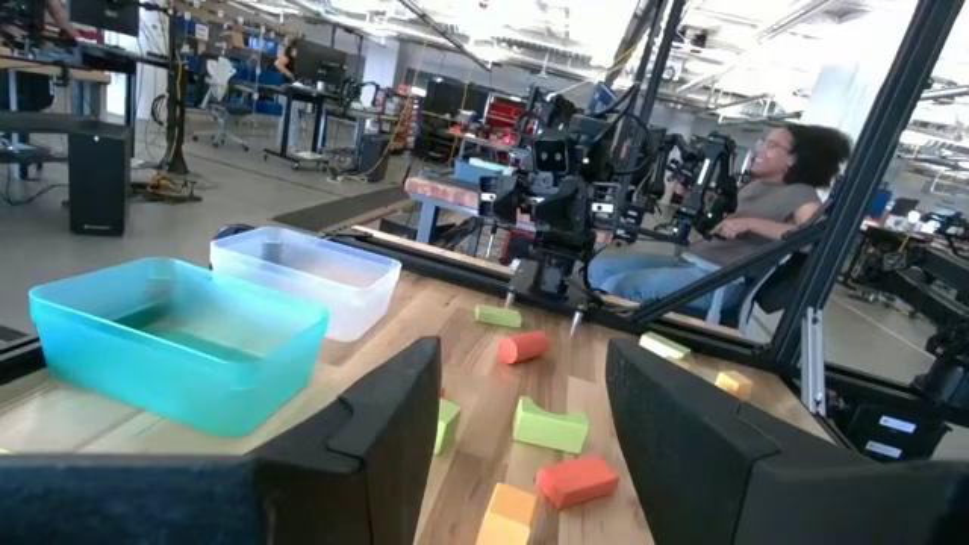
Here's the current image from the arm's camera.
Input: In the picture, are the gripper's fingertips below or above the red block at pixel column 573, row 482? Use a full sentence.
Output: In the picture, the gripper's fingertips are above the red block at pixel column 573, row 482.
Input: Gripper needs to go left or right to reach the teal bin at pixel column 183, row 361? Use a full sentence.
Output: In this image, the teal bin at pixel column 183, row 361 sits on the gripper's left.
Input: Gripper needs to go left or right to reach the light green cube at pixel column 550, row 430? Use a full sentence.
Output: In this image, the light green cube at pixel column 550, row 430 sits on the gripper's right.
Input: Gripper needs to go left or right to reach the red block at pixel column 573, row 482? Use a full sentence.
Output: In this image, the red block at pixel column 573, row 482 sits on the gripper's right.
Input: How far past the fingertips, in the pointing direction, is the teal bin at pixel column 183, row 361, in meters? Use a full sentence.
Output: For the fingertips to be even with the teal bin at pixel column 183, row 361, the arm must advance 0.192 meters.
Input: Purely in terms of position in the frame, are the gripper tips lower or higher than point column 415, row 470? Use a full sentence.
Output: The gripper tips are higher in the frame.
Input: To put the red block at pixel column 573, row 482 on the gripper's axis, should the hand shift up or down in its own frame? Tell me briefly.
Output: It's down.
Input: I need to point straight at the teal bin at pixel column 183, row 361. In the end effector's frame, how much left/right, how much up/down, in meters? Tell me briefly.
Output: Go 0.216 meters to the left and 0.110 meters down.
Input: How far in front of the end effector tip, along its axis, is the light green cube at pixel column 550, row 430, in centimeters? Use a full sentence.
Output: The along-axis distance from the fingertips to the light green cube at pixel column 550, row 430 works out to 25.6 centimeters.
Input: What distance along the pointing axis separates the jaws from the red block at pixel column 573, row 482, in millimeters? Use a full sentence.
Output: In the gripper's forward direction, the gap from the tips to the red block at pixel column 573, row 482 measures 199 millimeters.
